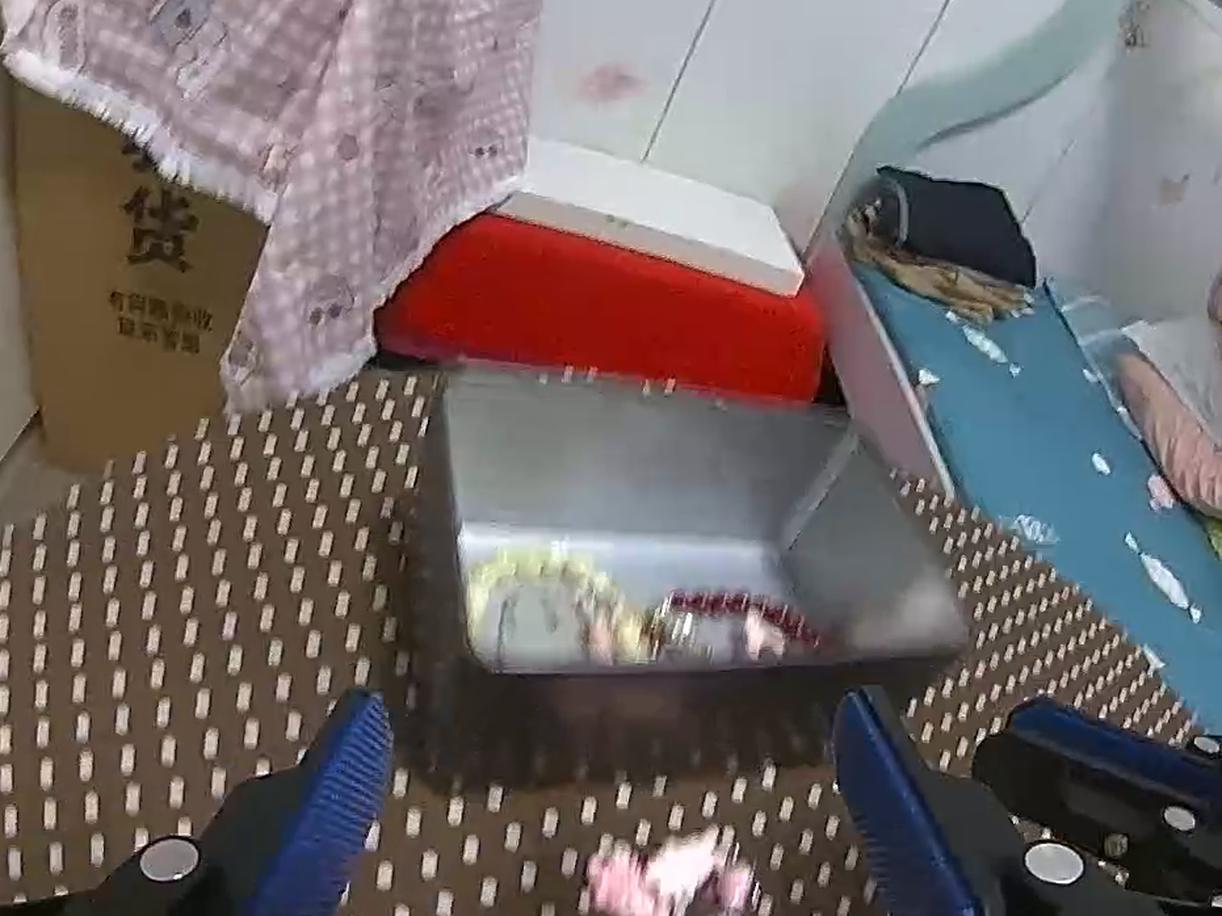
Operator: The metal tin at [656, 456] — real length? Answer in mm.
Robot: 169 mm
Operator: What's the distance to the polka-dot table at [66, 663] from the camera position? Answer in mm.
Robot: 185 mm
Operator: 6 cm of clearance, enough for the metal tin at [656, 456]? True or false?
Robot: false
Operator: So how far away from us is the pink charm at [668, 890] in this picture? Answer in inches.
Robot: 7.7 in
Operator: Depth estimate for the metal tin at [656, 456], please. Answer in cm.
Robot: 25.9 cm
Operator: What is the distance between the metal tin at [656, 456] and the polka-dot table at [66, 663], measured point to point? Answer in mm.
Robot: 191 mm
